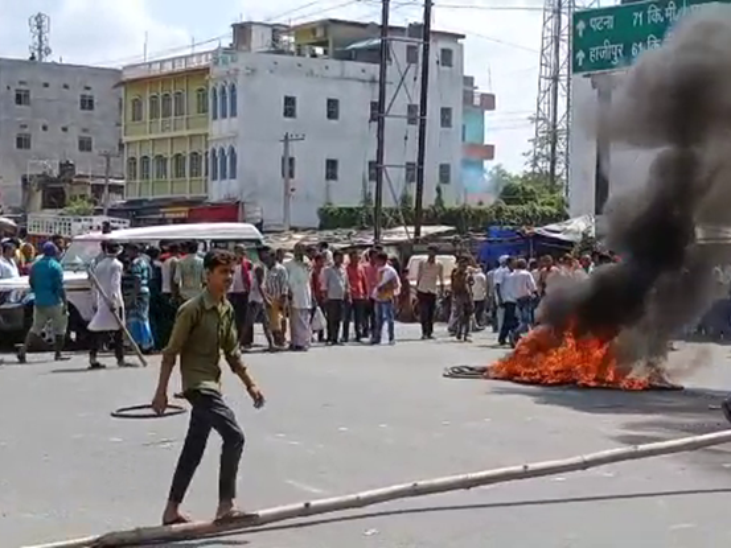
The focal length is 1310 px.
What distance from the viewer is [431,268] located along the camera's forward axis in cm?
2412

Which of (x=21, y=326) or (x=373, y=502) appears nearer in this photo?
(x=373, y=502)

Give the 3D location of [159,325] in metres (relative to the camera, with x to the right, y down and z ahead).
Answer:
(-2.98, 0.75, 19.04)

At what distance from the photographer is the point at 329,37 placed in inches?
2581

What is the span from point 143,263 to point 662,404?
7.61 metres

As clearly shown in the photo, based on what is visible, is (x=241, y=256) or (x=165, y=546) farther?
(x=241, y=256)

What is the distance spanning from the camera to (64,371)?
16356mm

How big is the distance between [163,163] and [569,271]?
48.2 metres

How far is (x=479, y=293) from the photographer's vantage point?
2493cm

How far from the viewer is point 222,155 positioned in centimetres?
6126

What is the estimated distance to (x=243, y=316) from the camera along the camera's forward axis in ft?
66.5

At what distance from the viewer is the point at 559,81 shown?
64.6m

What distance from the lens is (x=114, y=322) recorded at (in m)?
17.0

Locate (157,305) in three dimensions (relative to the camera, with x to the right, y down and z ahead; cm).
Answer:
(-299, 46, 1898)

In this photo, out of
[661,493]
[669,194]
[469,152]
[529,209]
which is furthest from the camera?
[469,152]

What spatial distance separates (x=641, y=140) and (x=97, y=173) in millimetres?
68203

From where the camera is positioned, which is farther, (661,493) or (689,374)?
(689,374)

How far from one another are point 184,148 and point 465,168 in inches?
616

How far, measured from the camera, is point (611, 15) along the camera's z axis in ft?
70.1

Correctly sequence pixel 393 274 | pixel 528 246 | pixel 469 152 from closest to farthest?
pixel 393 274 → pixel 528 246 → pixel 469 152

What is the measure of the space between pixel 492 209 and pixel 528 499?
46620 mm

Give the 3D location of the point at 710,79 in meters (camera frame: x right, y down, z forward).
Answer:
(3.76, -2.12, 14.25)

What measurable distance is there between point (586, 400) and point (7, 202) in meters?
65.9
